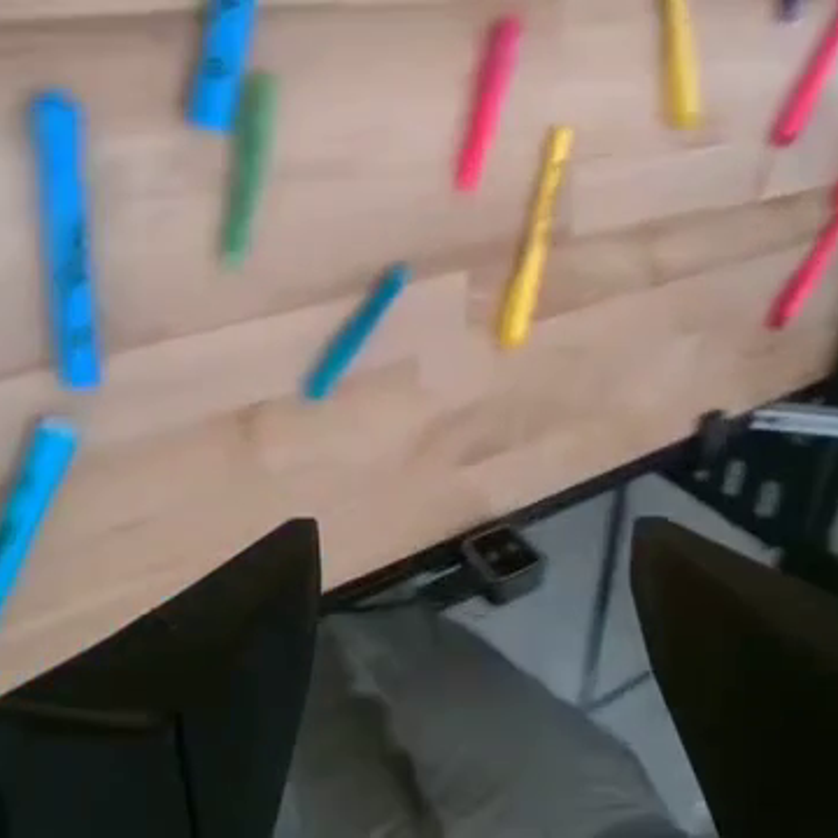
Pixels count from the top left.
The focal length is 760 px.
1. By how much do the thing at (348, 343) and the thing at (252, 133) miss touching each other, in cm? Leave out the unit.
7.3
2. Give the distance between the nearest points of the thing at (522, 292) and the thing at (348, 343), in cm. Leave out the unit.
7.6
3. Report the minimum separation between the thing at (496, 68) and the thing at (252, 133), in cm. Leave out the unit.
10.7
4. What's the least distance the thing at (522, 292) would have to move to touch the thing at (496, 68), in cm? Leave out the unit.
4.6
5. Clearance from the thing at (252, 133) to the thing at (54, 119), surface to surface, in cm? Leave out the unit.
6.1
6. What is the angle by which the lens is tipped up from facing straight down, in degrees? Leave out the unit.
43
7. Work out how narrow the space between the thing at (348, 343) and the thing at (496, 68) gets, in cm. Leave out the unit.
5.1
